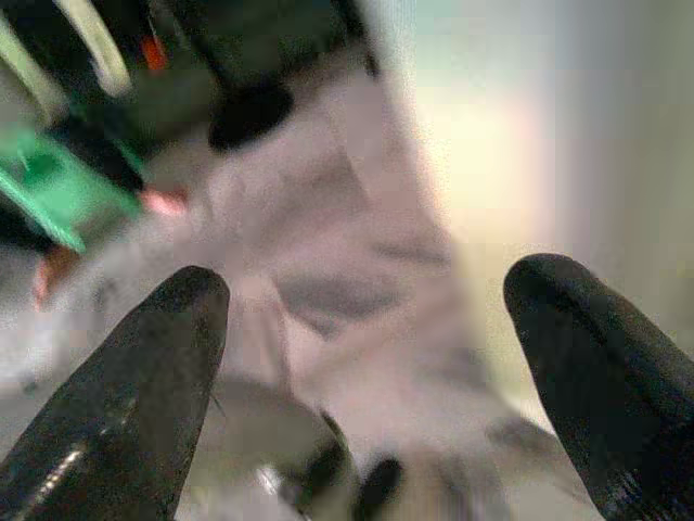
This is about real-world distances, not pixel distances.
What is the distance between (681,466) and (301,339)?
36.77 inches

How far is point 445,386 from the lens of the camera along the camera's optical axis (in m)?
0.810

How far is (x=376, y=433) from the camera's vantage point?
810mm

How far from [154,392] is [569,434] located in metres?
0.072

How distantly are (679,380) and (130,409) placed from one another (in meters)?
0.078

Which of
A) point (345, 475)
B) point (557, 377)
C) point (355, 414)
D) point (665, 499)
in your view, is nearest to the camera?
point (665, 499)

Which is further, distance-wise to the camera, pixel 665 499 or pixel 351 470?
pixel 351 470

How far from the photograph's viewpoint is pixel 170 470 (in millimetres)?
70

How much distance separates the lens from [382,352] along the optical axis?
0.881 metres

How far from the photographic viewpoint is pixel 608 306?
0.075 meters

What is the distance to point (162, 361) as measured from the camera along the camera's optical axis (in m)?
0.068

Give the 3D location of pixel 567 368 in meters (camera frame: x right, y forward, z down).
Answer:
(0.040, 0.078, 0.020)

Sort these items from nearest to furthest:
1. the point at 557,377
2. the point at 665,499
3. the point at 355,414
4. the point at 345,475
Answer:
the point at 665,499 < the point at 557,377 < the point at 345,475 < the point at 355,414

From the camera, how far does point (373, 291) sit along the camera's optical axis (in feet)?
3.154

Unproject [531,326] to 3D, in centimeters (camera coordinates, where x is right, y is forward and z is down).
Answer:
(3.9, 9.2, 1.5)

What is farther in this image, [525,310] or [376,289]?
[376,289]

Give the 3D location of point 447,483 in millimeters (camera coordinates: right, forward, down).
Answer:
(170, 730, 382)

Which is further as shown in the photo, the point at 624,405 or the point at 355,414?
the point at 355,414

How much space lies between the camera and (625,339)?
0.068 m

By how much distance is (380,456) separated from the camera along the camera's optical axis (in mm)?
789

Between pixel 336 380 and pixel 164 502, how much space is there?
84.4cm

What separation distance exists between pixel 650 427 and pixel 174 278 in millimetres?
88
